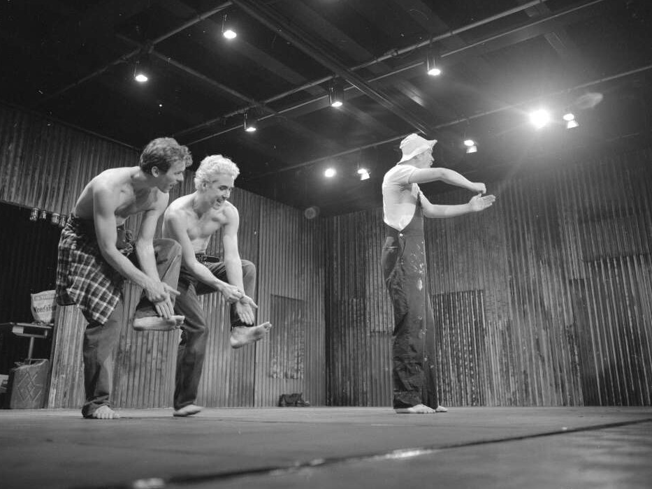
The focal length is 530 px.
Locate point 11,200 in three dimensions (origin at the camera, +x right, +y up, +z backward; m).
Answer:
(-3.53, 0.50, -5.91)

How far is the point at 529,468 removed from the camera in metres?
0.64

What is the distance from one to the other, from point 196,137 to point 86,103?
1521mm

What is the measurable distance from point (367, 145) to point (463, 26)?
281cm

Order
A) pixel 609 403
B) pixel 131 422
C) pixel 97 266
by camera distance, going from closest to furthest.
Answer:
pixel 131 422 < pixel 97 266 < pixel 609 403

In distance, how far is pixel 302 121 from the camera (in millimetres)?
7143

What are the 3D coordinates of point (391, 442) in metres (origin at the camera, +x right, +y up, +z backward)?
(0.12, -0.37, -0.98)

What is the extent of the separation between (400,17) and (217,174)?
10.1 ft

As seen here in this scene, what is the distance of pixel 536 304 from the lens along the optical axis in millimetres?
7690

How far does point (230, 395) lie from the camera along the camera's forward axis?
7.83 metres

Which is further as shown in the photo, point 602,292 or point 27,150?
point 602,292

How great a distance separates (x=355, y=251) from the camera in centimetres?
960

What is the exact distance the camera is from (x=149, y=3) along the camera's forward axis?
15.3 ft

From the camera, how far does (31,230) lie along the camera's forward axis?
7044mm

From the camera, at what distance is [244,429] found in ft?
4.54

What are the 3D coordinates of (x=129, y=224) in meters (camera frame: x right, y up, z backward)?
(-2.60, 0.26, -6.98)

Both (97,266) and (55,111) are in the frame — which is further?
(55,111)

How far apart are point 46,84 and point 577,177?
7133mm

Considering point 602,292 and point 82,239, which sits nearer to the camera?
point 82,239

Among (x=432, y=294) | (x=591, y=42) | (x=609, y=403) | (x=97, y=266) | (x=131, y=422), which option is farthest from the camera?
(x=432, y=294)

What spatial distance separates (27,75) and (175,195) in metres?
2.46

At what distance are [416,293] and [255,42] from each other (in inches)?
139

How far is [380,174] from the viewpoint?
8.43 metres
